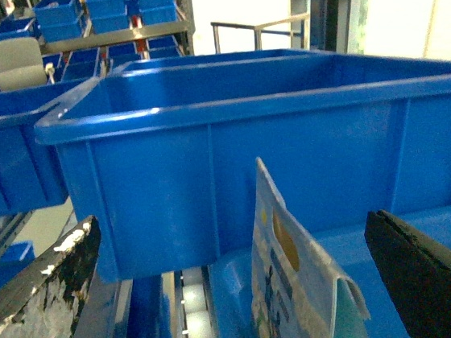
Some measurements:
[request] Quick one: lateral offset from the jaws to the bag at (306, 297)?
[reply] right 1.5 inches
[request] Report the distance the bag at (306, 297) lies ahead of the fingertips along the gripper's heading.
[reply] about 0.8 inches
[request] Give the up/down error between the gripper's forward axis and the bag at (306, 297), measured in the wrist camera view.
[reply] down 2.5 inches
